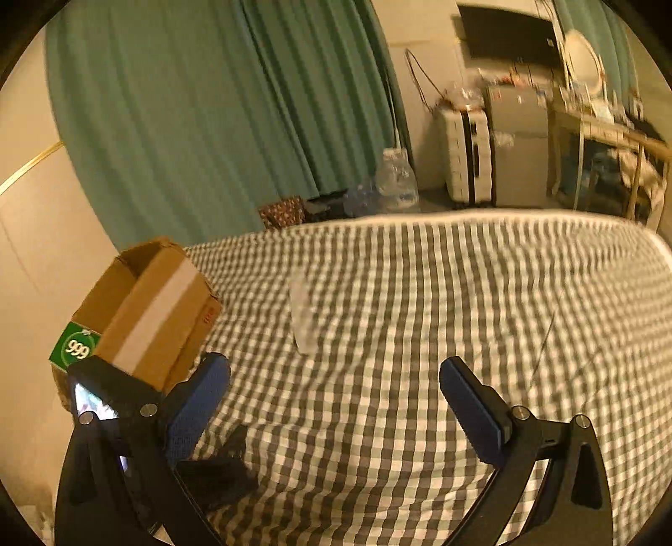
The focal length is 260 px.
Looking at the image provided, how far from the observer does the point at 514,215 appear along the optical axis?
0.280 metres

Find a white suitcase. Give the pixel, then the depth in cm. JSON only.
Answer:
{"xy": [466, 155], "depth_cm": 119.8}

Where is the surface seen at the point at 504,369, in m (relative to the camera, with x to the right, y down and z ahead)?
(0.146, 0.076, 0.180)

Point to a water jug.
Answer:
[397, 180]

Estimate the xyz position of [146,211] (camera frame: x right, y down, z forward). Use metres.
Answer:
(-0.729, -0.276, 0.785)

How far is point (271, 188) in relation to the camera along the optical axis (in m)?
1.675

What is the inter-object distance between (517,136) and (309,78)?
4.741 ft

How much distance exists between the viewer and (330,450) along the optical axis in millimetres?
178

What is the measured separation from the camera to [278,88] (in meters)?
1.494

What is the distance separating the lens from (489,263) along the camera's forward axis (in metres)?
0.253

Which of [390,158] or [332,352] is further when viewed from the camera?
[390,158]

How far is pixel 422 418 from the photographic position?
0.177m

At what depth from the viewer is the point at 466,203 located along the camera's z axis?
4.602ft

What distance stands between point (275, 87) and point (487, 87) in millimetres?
1432

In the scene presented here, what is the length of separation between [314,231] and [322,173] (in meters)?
1.736

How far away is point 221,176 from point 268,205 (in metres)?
0.515

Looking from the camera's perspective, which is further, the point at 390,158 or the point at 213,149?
the point at 390,158

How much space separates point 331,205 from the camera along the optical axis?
73.49 inches

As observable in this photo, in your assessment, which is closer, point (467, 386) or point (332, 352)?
point (467, 386)

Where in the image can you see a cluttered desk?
(609, 138)
